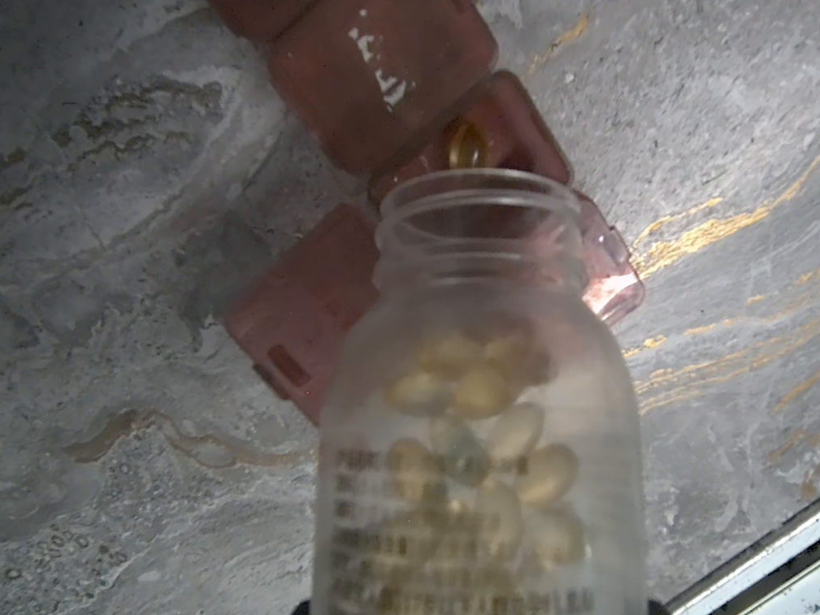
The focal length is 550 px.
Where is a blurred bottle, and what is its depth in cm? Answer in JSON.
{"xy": [479, 547], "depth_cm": 6.6}
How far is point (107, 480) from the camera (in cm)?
16.2
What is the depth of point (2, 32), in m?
0.121
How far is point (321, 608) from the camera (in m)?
0.073
